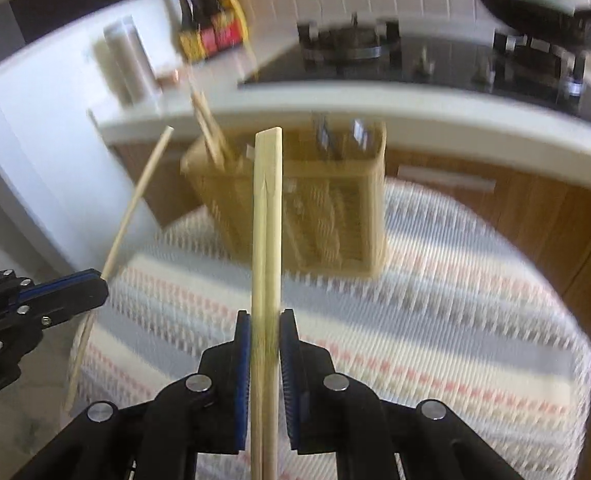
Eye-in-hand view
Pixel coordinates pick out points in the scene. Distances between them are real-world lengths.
Measured point to point, the spot at (203, 377) and the spot at (435, 422) are 0.063 meters apart.
In camera coordinates, the spot at (41, 20) has a depth of 0.560 meters.
Comparing the spot at (299, 426) with the spot at (341, 199), the object at greater depth is the spot at (341, 199).
Along the camera's viewing axis, the spot at (435, 422) is 0.064 meters out.
